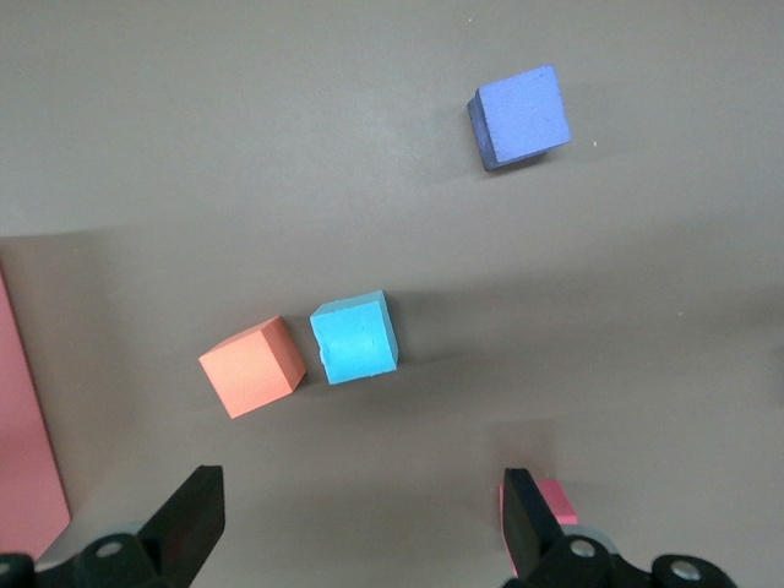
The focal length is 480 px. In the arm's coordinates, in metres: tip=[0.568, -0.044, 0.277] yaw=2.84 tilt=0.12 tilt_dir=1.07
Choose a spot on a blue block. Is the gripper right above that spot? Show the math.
Blue block: at (355, 341)
Where the gripper would land: (392, 302)
Error right in the picture ≈ -0.029 m
Error up in the picture ≈ -0.019 m
Picture right, in the arm's axes = (cos(yaw), sin(yaw)) = (cos(2.84), sin(2.84)) = (-0.955, 0.297)
Picture up, in the arm's axes = (-sin(yaw), cos(yaw)) = (-0.297, -0.955)
Move = error right × picture right + error up × picture up = -0.029 × (-0.955, 0.297) + (-0.019) × (-0.297, -0.955) = (0.033, 0.010) m
Target = tip + move = (0.568, -0.044) + (0.033, 0.010) = (0.601, -0.034) m
Length of the move = √(0.033² + 0.010²) = 0.034 m
Lined up (within 0.02 m)? 0.034 ≥ 0.02, so no
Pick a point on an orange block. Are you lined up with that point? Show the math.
Orange block: at (252, 366)
Where the gripper would land: (392, 302)
Error right in the picture ≈ -0.114 m
Error up in the picture ≈ -0.040 m
Picture right, in the arm's axes = (cos(yaw), sin(yaw)) = (cos(2.84), sin(2.84)) = (-0.955, 0.297)
Picture up, in the arm's axes = (-sin(yaw), cos(yaw)) = (-0.297, -0.955)
Move = error right × picture right + error up × picture up = -0.114 × (-0.955, 0.297) + (-0.040) × (-0.297, -0.955) = (0.121, 0.004) m
Target = tip + move = (0.568, -0.044) + (0.121, 0.004) = (0.689, -0.040) m
Length of the move = √(0.121² + 0.004²) = 0.121 m
Lined up (within 0.02 m)? 0.121 ≥ 0.02, so no
